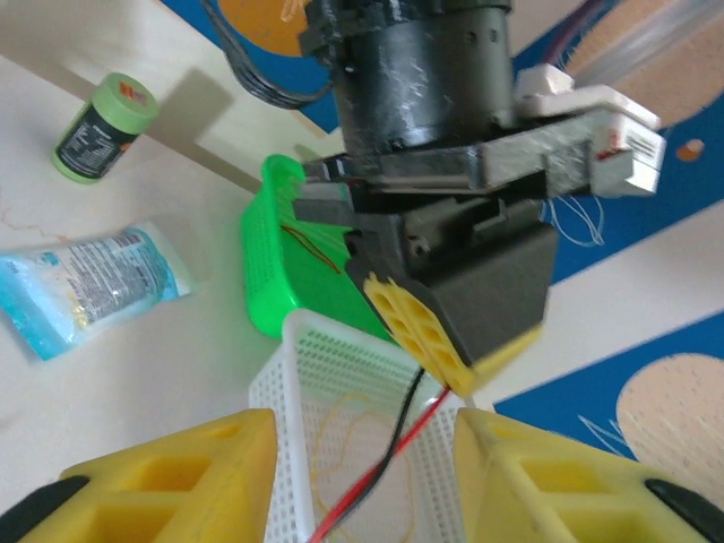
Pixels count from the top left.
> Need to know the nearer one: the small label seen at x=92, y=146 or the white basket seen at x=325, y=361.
The small label.
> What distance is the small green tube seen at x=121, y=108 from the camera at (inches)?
Approximately 15.2 in.
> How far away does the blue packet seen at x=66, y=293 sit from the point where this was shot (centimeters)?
Approximately 36.1 cm.
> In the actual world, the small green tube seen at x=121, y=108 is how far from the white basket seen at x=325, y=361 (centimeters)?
Approximately 32.2 cm.
